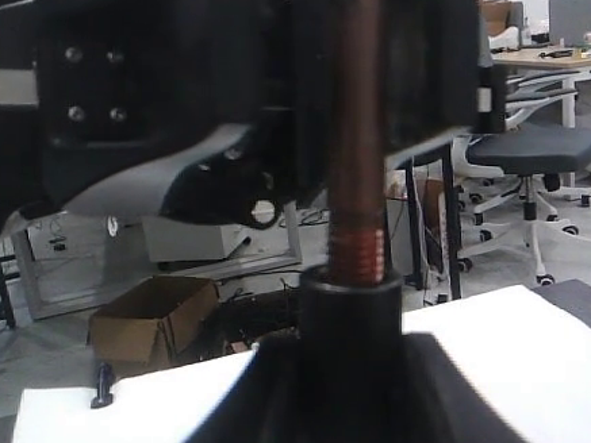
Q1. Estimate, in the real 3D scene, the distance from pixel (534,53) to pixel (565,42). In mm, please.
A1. 209 millimetres

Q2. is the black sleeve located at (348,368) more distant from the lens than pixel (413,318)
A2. No

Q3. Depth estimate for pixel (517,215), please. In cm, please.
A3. 295.4 centimetres

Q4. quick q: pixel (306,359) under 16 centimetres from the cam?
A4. Yes

